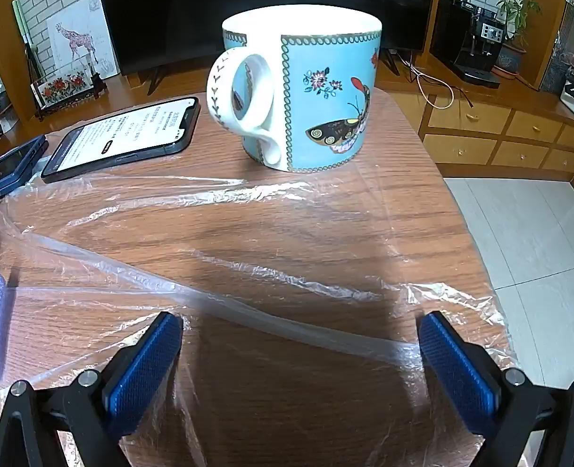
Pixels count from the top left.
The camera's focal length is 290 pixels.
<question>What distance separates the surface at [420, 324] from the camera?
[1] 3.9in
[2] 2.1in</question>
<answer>1</answer>
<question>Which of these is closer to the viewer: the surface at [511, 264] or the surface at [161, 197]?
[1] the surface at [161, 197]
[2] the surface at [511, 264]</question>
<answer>1</answer>
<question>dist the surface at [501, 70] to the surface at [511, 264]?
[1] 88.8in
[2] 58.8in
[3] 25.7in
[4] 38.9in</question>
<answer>4</answer>
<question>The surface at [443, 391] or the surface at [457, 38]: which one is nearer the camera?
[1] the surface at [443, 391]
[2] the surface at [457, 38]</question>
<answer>1</answer>
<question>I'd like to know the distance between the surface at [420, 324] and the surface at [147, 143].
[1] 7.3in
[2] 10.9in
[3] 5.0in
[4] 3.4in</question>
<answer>1</answer>
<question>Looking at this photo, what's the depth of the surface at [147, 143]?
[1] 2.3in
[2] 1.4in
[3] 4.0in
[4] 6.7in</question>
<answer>4</answer>
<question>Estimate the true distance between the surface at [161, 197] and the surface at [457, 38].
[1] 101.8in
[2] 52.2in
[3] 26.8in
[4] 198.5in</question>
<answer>2</answer>
